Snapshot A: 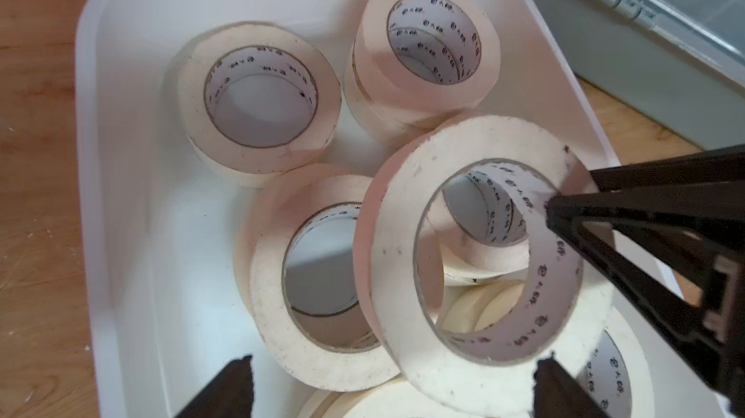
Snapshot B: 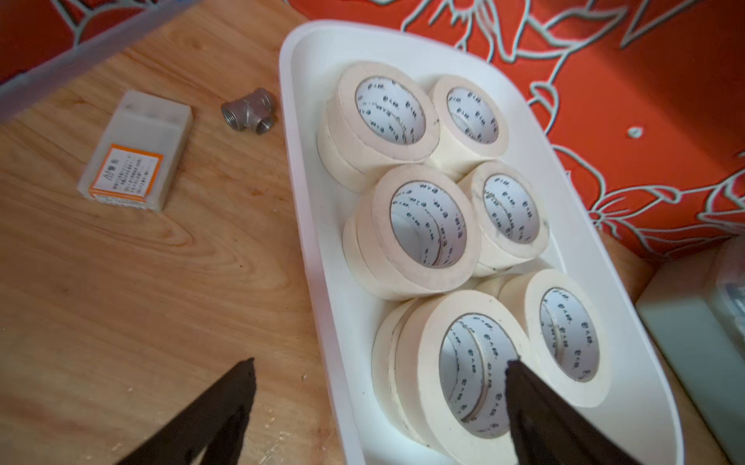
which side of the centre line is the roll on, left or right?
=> right
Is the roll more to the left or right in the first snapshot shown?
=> left
